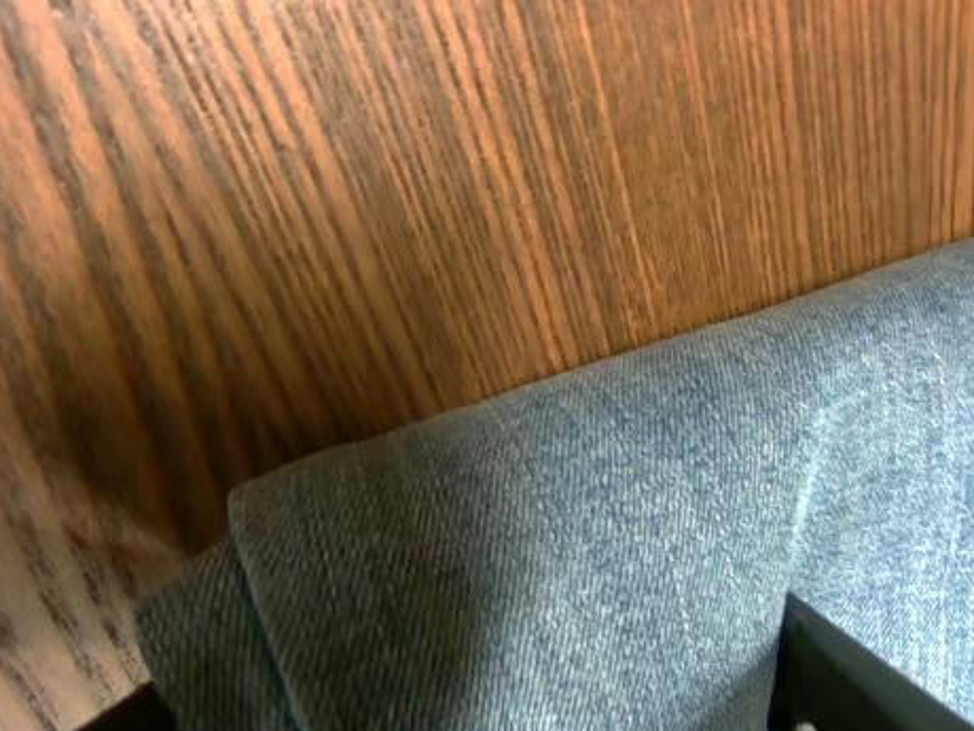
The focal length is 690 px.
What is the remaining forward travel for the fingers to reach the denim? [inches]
About 0.7 inches

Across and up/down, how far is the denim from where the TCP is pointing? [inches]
Right: 2.2 inches and up: 0.7 inches

